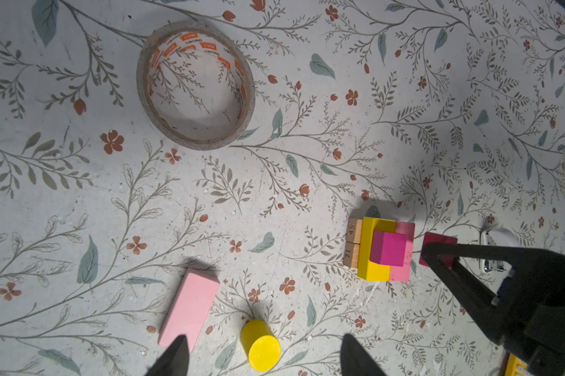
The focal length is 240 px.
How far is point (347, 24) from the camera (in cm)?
25.7
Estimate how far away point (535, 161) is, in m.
0.379
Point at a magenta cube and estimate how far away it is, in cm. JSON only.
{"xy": [389, 244], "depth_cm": 23.3}
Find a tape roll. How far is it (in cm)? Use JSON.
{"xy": [195, 81], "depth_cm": 21.0}
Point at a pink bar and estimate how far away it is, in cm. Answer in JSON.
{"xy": [188, 313], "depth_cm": 20.3}
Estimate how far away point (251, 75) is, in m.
0.201
